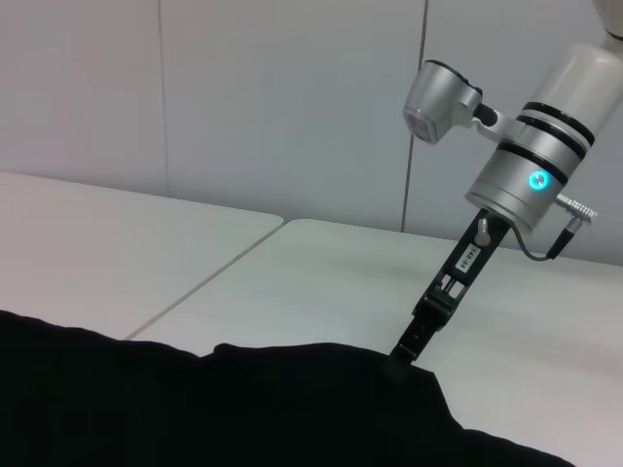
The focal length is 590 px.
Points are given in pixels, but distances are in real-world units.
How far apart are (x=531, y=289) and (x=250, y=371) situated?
1.190ft

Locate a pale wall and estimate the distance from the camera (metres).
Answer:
(242, 98), 0.861 metres

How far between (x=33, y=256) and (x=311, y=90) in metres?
0.417

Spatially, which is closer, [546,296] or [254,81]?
[546,296]

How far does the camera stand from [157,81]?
2.919 ft

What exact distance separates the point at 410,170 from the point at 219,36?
328 mm

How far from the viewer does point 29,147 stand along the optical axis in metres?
0.988

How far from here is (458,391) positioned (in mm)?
470

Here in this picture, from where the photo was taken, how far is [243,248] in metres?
0.744

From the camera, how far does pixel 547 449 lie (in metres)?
0.409

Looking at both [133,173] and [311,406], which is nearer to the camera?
[311,406]

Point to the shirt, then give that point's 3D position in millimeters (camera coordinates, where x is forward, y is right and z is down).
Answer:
(242,409), at (412, -43, 119)

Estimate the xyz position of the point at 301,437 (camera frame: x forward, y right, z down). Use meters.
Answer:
(0.387, -0.002, 0.130)

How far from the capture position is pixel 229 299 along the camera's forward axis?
605 millimetres

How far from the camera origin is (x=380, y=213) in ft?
2.818

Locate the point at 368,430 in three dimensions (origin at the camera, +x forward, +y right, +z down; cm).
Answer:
(39.8, 4.2, 12.9)

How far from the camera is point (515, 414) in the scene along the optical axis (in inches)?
17.49

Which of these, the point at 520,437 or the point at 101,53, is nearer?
the point at 520,437

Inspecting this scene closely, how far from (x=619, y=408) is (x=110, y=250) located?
1.800 feet
